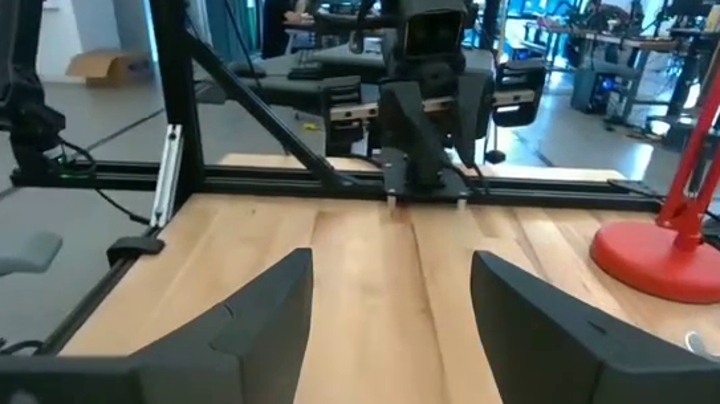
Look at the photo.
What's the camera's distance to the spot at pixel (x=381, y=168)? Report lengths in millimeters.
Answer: 779 mm.
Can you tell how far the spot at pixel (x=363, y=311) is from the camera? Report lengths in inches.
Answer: It's 17.0 in away.
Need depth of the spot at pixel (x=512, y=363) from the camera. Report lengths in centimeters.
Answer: The depth is 8.4 cm.
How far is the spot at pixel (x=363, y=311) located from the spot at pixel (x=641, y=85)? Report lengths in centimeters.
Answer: Roughly 516.0 cm.
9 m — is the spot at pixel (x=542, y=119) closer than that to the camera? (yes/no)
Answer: Yes
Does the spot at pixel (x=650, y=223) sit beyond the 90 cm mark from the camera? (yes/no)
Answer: No
